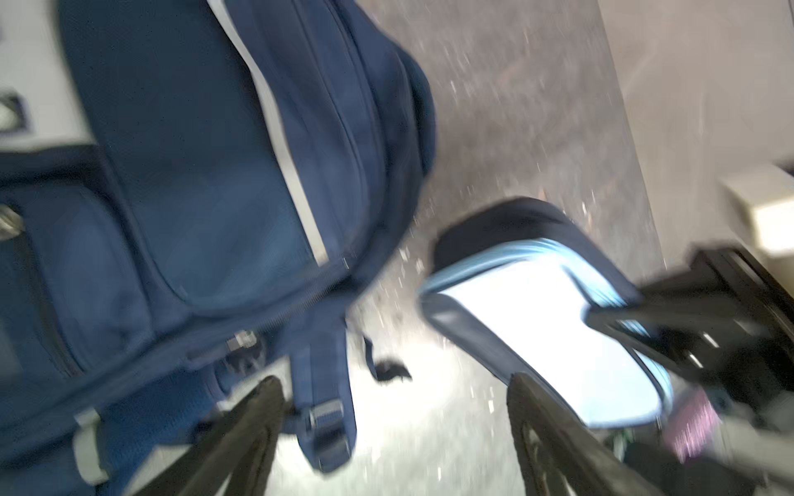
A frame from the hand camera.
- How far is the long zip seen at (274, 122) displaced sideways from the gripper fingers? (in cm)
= left by 8.5
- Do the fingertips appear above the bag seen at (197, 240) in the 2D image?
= no
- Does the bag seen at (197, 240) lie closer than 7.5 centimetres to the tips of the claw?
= no
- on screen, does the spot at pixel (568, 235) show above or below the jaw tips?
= above
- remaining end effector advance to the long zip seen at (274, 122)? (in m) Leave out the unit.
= 0.153
